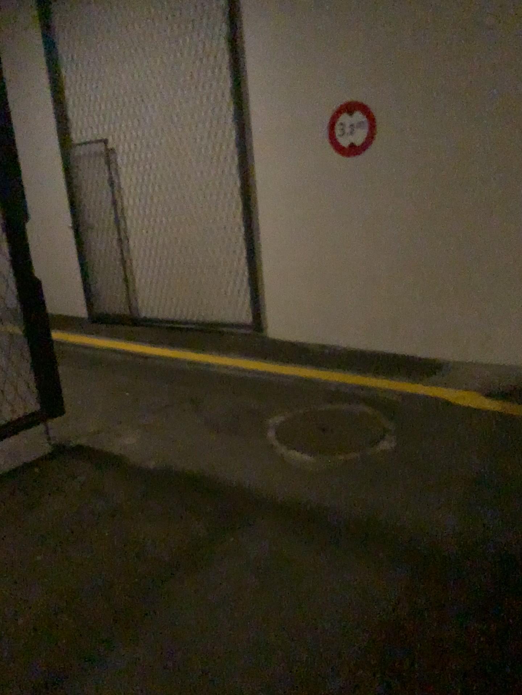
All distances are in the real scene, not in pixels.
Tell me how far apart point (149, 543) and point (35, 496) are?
793 mm

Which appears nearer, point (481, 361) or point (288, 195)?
point (481, 361)

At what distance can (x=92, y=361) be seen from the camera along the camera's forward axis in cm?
499

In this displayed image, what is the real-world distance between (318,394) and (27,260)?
2.04 metres

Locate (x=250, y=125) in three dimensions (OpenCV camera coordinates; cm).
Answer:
(-8, -183, 485)

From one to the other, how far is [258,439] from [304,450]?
307 millimetres

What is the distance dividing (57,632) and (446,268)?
11.3ft

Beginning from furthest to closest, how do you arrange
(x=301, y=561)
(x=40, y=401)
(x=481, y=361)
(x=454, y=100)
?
(x=481, y=361), (x=454, y=100), (x=40, y=401), (x=301, y=561)

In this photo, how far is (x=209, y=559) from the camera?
7.56 ft

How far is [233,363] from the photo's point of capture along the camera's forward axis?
4.65 meters

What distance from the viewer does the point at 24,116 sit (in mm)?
3150

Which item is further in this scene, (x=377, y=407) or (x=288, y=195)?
(x=288, y=195)

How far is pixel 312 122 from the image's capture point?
452 cm

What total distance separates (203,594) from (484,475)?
4.95 ft

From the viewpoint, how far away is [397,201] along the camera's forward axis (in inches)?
170

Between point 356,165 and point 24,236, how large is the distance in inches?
99.2

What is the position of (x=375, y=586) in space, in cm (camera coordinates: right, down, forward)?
(42, 91, 210)

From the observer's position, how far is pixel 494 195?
3.92 meters

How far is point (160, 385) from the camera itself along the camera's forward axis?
4.32 metres

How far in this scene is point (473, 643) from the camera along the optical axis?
1823mm

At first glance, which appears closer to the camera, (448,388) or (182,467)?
(182,467)

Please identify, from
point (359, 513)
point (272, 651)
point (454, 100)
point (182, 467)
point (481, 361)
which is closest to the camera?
point (272, 651)

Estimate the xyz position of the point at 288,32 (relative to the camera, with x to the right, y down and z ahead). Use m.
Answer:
(0.22, -2.39, 4.43)
